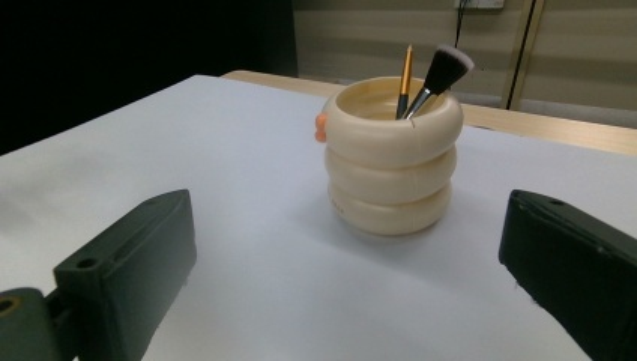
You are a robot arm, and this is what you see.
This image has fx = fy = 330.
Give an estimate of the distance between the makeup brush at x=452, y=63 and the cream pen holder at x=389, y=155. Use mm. 77 millimetres
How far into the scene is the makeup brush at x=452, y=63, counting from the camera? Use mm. 217 millimetres
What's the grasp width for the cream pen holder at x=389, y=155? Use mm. 92 millimetres
